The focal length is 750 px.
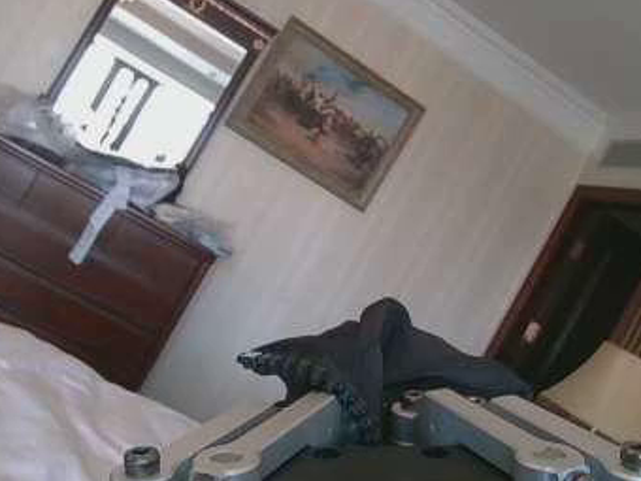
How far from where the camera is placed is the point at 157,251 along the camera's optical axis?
118.07 inches

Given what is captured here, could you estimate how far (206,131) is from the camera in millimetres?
3426

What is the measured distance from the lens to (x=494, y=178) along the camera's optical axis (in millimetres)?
3899

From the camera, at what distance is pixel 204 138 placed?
11.253 feet

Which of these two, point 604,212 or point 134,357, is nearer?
point 134,357

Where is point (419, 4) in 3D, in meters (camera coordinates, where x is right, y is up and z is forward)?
(0.496, 1.180, 3.675)

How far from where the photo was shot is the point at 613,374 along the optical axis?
2.598 meters

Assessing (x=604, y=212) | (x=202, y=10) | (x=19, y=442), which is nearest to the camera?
(x=19, y=442)

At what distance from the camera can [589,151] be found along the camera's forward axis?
13.235ft

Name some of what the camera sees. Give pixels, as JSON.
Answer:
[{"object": "crumpled black tuft", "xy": [370, 357]}]

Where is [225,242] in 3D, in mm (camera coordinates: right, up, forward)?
(-396, -6, 3121)

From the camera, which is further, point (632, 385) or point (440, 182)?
point (440, 182)

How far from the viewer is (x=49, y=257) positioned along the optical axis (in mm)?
2892

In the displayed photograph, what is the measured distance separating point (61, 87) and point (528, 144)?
235.1 centimetres

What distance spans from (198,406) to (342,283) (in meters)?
0.913

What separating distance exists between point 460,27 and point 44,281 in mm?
2341

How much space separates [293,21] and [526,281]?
72.13 inches

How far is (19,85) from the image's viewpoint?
3.235m
